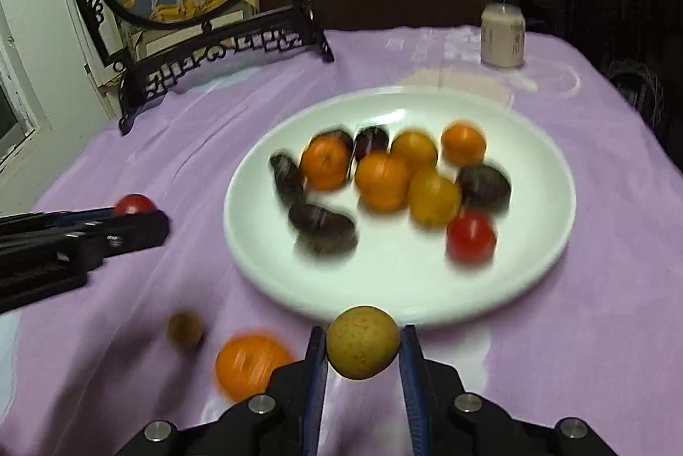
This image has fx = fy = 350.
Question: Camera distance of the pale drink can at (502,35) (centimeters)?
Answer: 39.3 cm.

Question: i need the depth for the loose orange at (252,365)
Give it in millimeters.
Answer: 161 mm.

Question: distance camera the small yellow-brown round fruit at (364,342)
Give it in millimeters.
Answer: 109 mm.

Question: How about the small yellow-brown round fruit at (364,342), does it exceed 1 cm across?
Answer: Yes.

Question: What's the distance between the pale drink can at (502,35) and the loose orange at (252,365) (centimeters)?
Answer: 48.4 cm.

